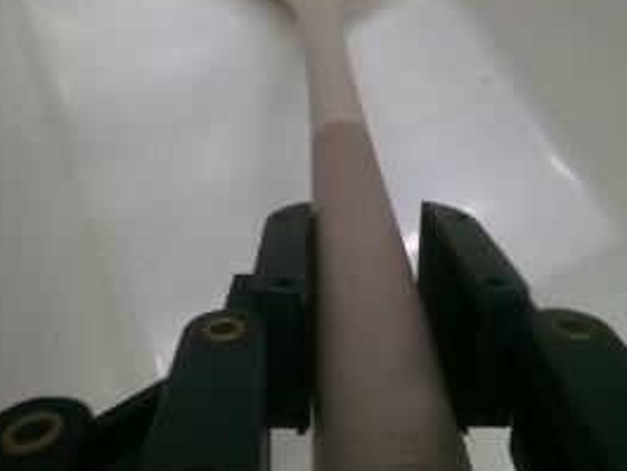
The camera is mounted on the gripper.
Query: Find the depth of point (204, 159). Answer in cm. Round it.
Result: 19
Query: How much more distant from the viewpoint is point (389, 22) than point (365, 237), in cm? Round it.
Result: 13
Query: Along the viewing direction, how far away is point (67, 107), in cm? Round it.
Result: 19
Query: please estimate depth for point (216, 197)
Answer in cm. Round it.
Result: 18
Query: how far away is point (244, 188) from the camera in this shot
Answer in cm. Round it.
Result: 19
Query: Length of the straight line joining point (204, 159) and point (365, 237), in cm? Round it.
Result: 11
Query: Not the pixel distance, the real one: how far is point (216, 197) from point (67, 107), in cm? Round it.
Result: 7
